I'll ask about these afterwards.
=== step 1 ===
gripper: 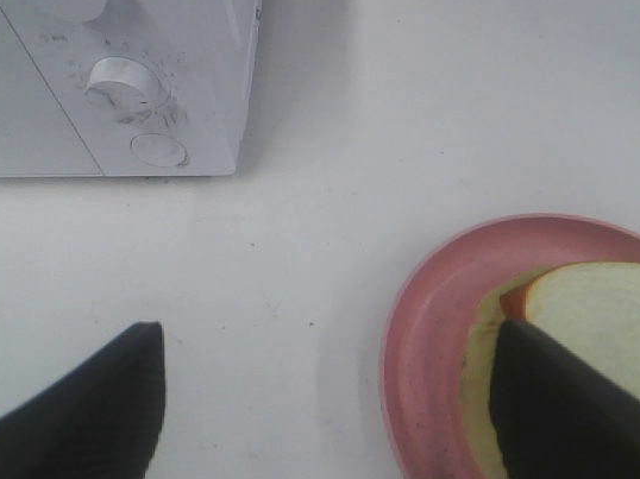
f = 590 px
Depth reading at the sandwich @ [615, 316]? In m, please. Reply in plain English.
The range from the camera to the sandwich @ [615, 316] is 0.309 meters.

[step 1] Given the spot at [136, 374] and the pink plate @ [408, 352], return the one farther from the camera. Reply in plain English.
Of the two, the spot at [136, 374] and the pink plate @ [408, 352], the farther is the pink plate @ [408, 352].

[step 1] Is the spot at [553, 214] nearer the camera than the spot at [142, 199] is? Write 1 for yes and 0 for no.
1

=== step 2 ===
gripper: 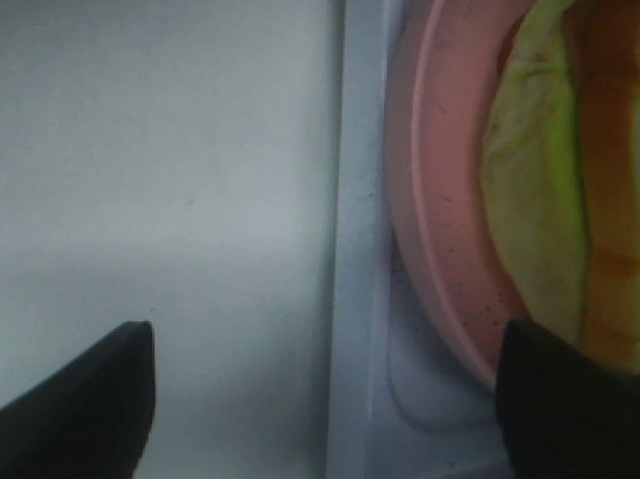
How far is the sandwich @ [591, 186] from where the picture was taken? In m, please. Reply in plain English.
From the look of it, the sandwich @ [591, 186] is 0.191 meters from the camera.

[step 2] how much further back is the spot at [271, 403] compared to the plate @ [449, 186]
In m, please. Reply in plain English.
Subtracting the depth of the plate @ [449, 186] from that of the spot at [271, 403] gives 0.050 meters.

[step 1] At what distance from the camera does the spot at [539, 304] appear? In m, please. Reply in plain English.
Relative to the camera, the spot at [539, 304] sits at a depth of 0.315 meters.

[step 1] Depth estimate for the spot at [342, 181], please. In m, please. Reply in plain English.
From where the picture was taken, the spot at [342, 181] is about 0.424 meters away.

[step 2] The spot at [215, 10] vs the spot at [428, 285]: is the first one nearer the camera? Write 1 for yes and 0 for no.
0

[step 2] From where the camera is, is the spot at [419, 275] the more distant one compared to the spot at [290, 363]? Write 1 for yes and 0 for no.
0

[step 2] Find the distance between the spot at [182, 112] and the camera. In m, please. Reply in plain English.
From the look of it, the spot at [182, 112] is 0.219 meters from the camera.

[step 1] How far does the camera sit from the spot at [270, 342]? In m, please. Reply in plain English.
Along the camera's viewing axis, the spot at [270, 342] is 0.367 meters out.

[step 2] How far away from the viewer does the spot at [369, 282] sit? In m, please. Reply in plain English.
From where the picture was taken, the spot at [369, 282] is about 0.211 meters away.

